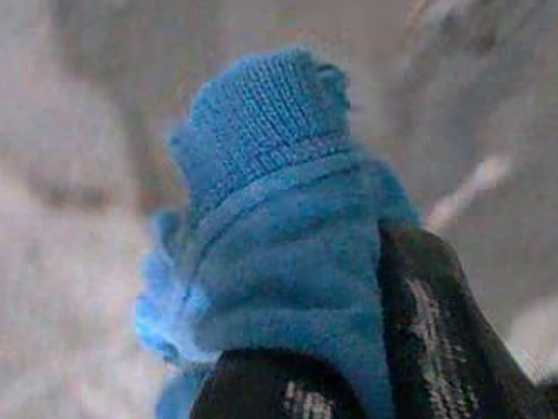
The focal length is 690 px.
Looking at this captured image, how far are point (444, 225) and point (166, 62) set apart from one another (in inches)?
12.27

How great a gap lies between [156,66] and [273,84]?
0.602m

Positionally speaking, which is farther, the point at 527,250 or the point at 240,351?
the point at 527,250

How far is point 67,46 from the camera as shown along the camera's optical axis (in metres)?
0.666

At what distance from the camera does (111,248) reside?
2.126 feet

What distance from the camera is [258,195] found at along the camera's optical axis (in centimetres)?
8.5

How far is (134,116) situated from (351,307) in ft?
2.023

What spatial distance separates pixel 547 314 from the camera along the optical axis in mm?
647

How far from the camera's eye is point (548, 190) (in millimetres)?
665

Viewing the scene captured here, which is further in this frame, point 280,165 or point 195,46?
point 195,46

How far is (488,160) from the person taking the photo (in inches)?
26.20

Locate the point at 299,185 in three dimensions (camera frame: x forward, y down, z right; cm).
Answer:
(8.2, -0.3, 0.2)

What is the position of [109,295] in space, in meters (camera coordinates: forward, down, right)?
(0.642, 0.081, -0.158)

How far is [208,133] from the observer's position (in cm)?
9.4

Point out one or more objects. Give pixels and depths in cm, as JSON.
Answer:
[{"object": "bright blue knitted cloth", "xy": [272, 208], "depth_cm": 8.2}]

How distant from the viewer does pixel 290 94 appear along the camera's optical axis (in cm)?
8.9

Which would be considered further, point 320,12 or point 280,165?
point 320,12

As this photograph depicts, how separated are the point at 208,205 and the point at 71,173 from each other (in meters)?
0.590
